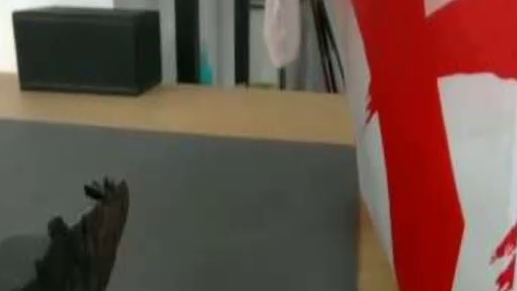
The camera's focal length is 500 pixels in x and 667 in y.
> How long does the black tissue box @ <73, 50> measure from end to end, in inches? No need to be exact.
Around 9 inches.
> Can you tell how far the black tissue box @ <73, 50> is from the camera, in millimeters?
Around 793 millimeters.
